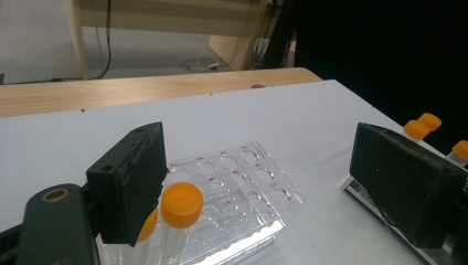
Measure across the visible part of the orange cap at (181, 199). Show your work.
Actual size ≈ 2.2 cm
Edges: (181, 182), (181, 228)
Size in pixels = 228 - 182 = 46 px
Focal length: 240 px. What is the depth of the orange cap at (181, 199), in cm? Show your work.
Distance from the camera = focal length × actual size / size in pixels = 240 × 2.2 / 46 = 11.5 cm
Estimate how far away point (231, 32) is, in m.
1.724
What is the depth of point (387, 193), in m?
0.084
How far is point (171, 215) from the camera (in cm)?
11.5
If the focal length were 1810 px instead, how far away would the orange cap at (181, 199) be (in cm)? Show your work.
Distance from the camera = focal length × actual size / size in pixels = 1810 × 2.2 / 46 = 86.6 cm
